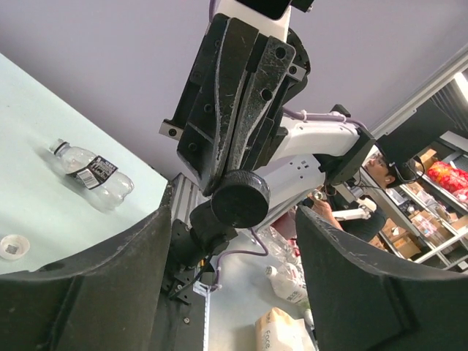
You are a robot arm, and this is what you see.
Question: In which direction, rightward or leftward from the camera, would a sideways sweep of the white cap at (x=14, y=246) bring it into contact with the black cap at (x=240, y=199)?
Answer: rightward

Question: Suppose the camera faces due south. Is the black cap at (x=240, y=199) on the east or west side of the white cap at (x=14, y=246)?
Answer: west

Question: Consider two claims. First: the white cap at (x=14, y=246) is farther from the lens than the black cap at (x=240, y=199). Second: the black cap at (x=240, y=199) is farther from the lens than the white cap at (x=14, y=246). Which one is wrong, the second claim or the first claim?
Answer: the second claim

